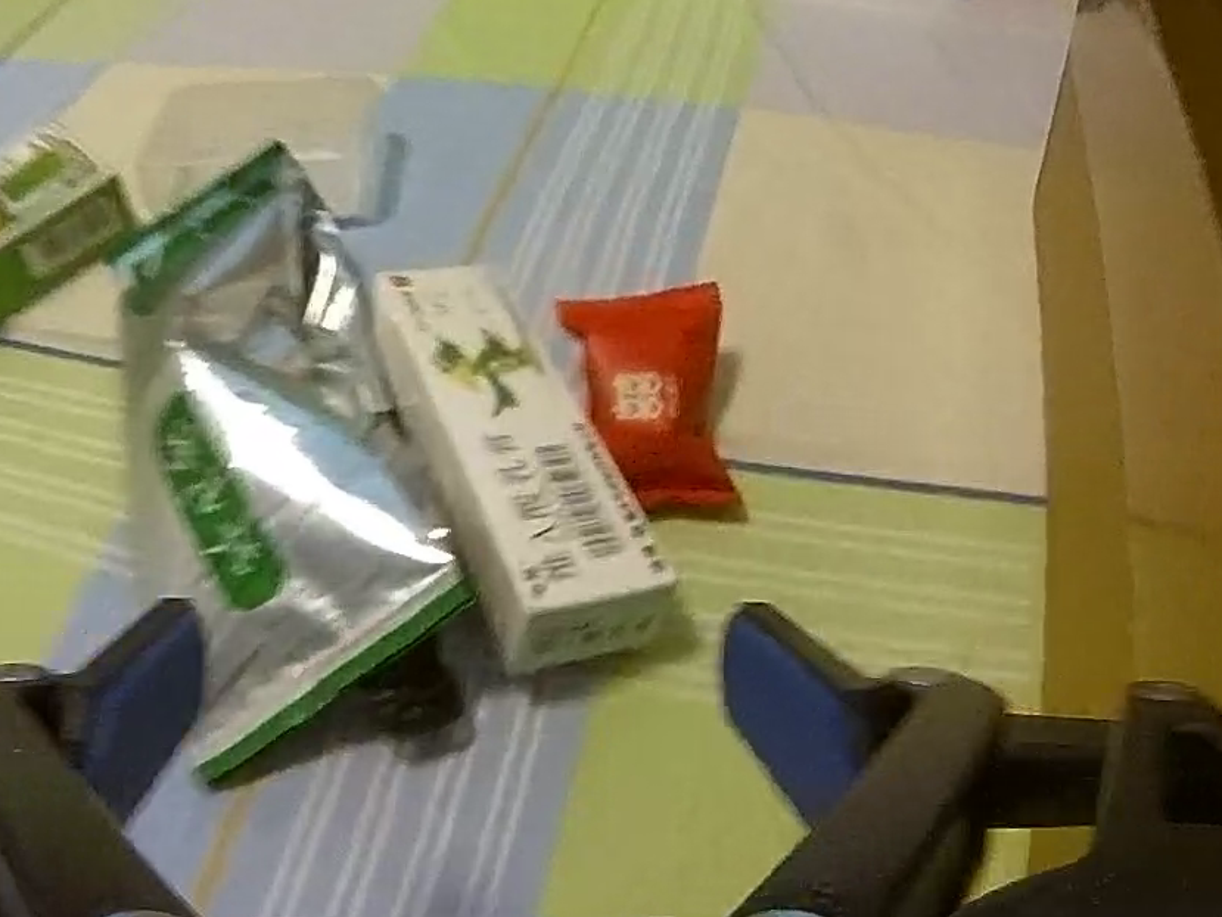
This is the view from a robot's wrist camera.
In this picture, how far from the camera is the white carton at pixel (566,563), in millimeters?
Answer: approximately 249 millimeters
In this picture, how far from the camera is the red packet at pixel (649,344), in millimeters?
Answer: approximately 307 millimeters
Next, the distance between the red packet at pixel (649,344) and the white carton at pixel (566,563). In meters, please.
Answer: approximately 0.082 meters
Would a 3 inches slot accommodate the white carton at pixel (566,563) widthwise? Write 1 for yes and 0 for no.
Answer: 1
